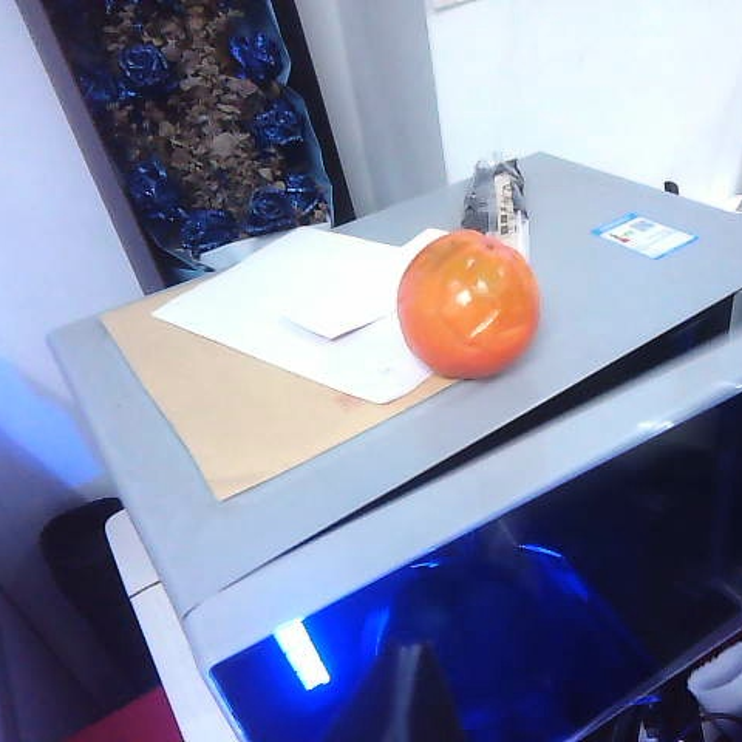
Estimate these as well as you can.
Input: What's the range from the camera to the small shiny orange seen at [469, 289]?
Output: Maybe 34.6 centimetres.
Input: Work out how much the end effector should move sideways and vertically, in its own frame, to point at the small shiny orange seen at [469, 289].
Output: The sideways and vertical offset from the gripper's axis to the small shiny orange seen at [469, 289] is 0.3 centimetres right and 5.3 centimetres down.
